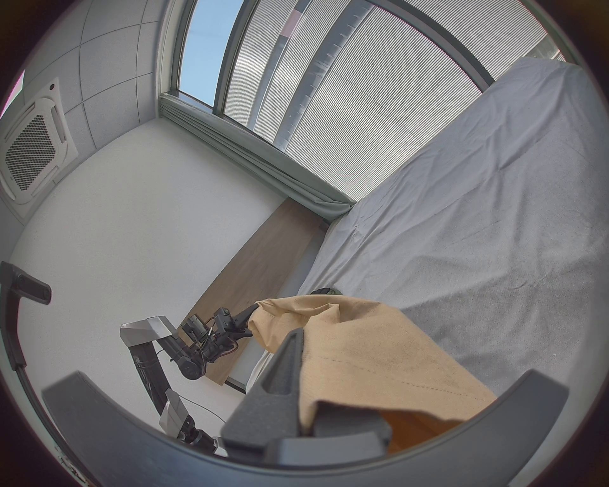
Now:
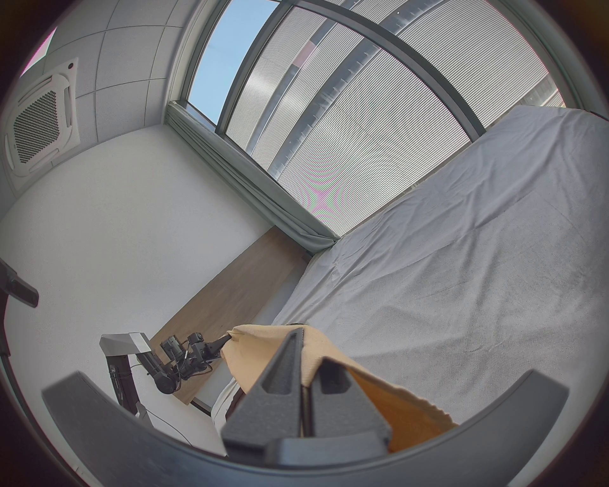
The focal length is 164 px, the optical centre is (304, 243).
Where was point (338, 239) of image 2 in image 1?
[354, 203]
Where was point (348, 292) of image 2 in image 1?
[373, 250]
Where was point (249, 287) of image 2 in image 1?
[270, 261]
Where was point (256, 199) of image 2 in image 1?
[266, 173]
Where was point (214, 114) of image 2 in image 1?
[209, 97]
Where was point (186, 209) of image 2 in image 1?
[197, 194]
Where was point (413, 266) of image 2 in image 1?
[440, 214]
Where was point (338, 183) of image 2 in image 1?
[349, 145]
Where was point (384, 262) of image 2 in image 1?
[409, 215]
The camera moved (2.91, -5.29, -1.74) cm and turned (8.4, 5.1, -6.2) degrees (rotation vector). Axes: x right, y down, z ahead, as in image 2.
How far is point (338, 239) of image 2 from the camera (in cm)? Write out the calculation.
In image 1: (354, 203)
Lens distortion: small
Corrected for the turn = (354, 203) rotated by (-8.4, -5.1, 6.2) degrees = (340, 233)
Shift in y = 233 - 239 = -6 px, too small to triangulate
Depth ≈ 138.7 cm
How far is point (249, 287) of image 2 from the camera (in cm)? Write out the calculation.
In image 1: (270, 261)
Lens distortion: small
Corrected for the turn = (270, 261) rotated by (-8.4, -5.1, 6.2) degrees = (250, 282)
Shift in y = 282 - 287 = -5 px, too small to triangulate
Depth ≈ 112.0 cm
